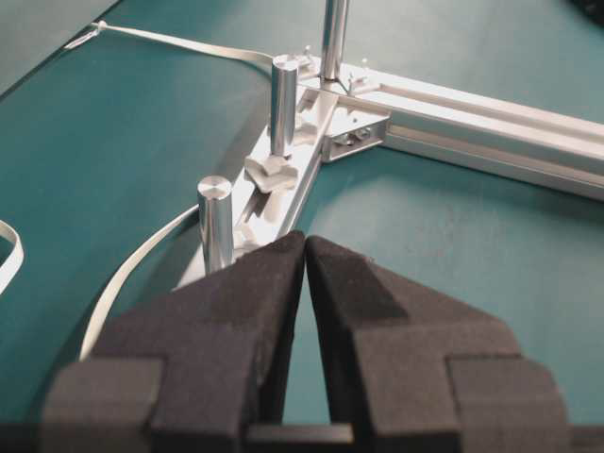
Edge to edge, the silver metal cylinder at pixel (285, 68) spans 1 centimetre.
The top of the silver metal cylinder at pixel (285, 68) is 8 centimetres above the work surface.
